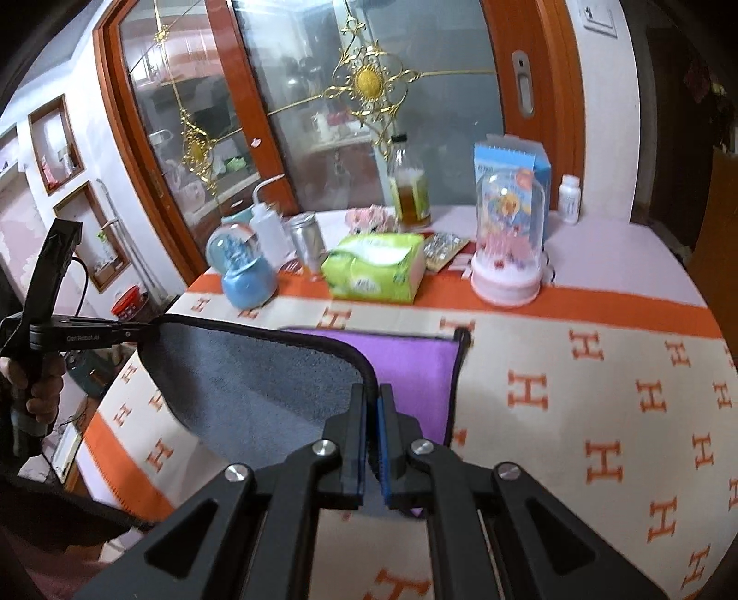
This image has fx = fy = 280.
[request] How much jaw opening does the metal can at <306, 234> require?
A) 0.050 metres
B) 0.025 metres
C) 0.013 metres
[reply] A) 0.050 metres
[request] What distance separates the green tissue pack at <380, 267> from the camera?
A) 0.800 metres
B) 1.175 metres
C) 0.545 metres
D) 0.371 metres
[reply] D) 0.371 metres
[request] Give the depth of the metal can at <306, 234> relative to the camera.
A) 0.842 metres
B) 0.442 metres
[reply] B) 0.442 metres
